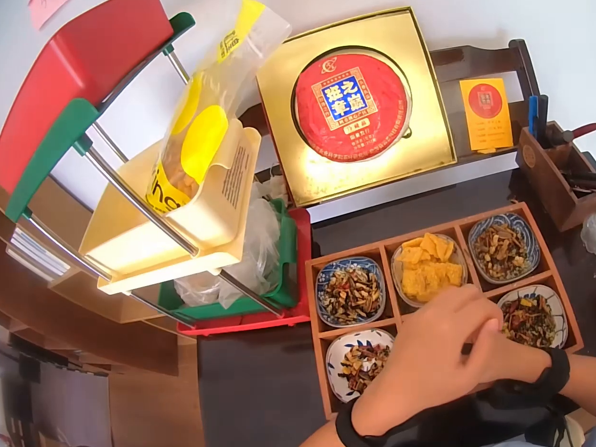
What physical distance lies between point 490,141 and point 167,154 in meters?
0.505

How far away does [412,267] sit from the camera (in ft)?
1.100

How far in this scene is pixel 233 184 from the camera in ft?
0.999

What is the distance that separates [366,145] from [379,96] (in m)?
0.082

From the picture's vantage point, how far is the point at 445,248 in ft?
1.108

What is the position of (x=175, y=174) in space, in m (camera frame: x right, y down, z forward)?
(-0.124, -0.047, 0.274)

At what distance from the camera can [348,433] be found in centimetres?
20.3

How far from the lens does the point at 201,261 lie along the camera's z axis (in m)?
0.284

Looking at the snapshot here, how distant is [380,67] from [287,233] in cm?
29.3

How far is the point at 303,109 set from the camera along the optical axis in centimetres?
44.5

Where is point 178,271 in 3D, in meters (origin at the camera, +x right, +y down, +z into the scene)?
(-0.131, 0.050, 0.297)

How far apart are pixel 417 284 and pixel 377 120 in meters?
0.256

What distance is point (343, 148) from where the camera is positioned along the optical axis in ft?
1.479

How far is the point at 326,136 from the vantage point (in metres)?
0.452

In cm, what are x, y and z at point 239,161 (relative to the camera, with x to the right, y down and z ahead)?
(-6.9, -7.0, 33.0)

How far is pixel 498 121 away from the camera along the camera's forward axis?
416 mm

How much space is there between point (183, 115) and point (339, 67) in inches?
10.51
